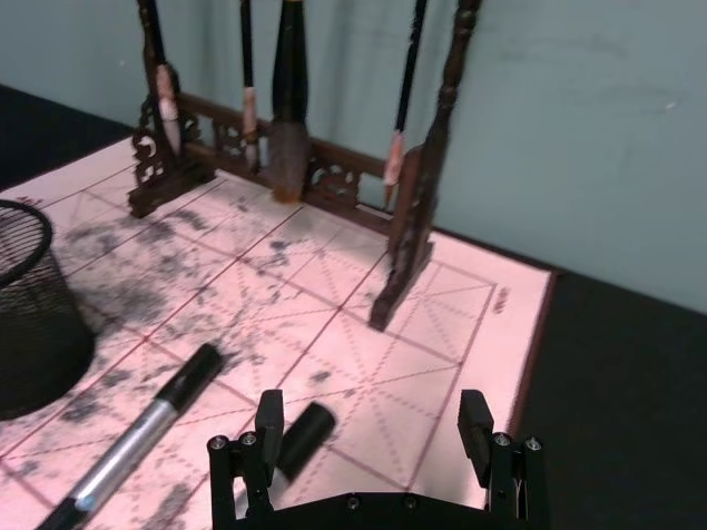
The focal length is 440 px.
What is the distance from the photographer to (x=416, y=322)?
340 mm

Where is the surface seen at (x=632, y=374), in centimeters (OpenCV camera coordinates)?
(20.3, 8.0, 31.6)

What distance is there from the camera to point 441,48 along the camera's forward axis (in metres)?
0.36

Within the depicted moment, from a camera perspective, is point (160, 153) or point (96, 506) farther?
point (160, 153)

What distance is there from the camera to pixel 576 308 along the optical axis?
36.4 cm

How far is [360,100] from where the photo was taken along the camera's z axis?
0.41 metres

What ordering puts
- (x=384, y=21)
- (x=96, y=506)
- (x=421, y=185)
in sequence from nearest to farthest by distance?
(x=96, y=506)
(x=421, y=185)
(x=384, y=21)

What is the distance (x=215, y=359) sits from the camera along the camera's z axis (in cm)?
28.1

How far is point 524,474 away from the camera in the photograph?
0.414 ft

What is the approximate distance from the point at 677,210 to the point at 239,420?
37.3 centimetres

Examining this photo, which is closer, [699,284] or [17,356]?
[17,356]

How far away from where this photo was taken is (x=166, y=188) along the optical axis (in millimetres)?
413

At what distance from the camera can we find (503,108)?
0.37 metres

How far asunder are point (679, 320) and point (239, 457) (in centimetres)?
38.3

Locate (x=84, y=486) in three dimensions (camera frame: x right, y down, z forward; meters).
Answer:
(-0.134, 0.110, 0.216)

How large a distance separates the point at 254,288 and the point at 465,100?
23.9 cm

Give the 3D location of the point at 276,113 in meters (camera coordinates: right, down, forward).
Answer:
(-0.052, -0.103, 0.295)

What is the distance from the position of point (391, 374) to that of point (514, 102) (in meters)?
0.24

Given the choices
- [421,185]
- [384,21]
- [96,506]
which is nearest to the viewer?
[96,506]

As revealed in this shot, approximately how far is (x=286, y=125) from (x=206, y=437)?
0.672 ft

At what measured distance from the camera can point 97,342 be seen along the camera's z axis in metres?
0.30

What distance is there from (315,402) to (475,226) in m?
0.26
